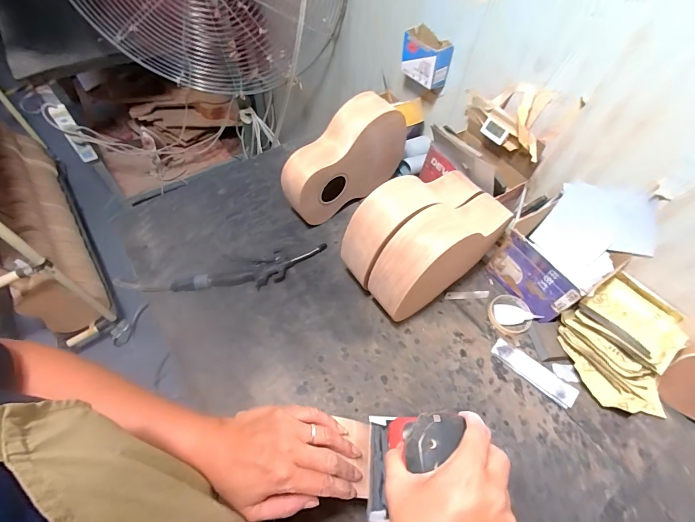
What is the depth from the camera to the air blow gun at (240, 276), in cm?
74.2
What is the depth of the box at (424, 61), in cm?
80.8
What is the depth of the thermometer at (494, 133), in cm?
73.2
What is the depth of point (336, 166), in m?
0.74
